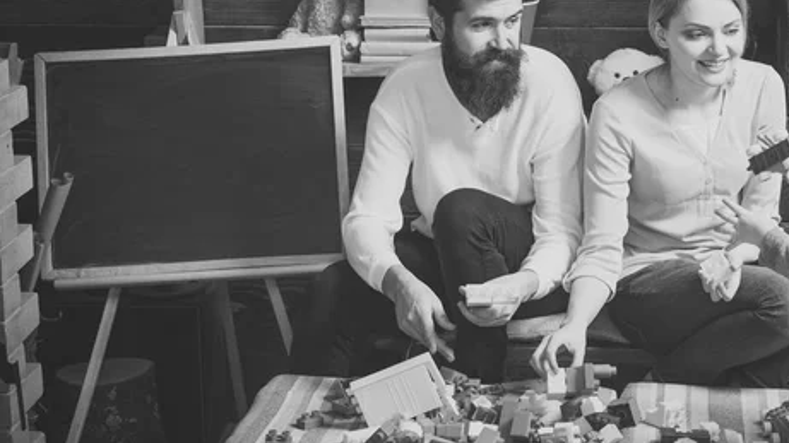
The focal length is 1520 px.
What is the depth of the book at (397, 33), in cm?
353.3
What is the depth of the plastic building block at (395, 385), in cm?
271.5
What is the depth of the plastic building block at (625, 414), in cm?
267.2
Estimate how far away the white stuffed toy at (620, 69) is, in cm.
355.5
